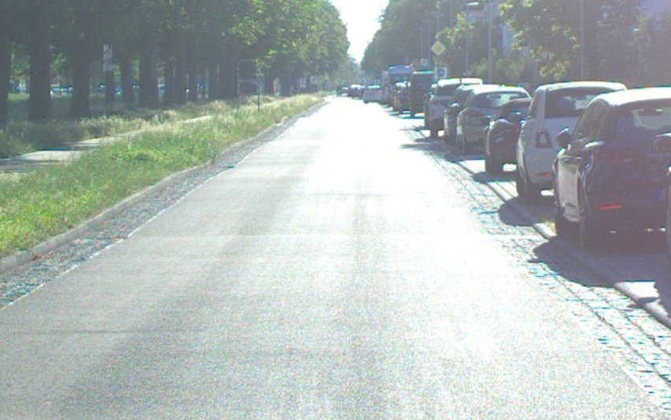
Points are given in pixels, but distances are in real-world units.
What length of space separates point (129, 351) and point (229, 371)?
3.81ft

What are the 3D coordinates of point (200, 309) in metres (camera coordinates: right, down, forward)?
(-0.87, 0.63, 17.51)

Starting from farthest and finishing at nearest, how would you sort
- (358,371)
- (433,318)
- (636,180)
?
(636,180) > (433,318) > (358,371)

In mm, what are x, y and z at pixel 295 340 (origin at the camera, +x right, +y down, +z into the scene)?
(-223, 714, 15117)

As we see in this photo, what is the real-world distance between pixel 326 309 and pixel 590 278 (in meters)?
3.71

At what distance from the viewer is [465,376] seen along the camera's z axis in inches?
532

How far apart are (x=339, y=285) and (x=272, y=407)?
270 inches

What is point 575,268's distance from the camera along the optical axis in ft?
72.0

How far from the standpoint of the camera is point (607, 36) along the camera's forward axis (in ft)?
252

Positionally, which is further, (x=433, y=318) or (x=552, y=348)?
(x=433, y=318)

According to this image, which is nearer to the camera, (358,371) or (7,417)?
(7,417)

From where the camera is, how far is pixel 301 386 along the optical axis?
509 inches

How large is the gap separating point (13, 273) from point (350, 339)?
22.4 ft

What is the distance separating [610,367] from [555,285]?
5475 mm

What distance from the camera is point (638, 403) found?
1250 cm

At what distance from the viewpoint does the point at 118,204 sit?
31.0 meters

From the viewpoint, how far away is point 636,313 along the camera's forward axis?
57.2 feet

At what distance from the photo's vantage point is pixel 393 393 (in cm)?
1270

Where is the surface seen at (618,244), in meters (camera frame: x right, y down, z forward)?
(2.54, 0.31, 24.46)

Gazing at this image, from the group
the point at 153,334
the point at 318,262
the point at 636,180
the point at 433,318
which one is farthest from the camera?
the point at 636,180

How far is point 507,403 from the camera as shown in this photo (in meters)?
12.4

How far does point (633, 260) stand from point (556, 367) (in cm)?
840

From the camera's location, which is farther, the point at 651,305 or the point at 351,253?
the point at 351,253
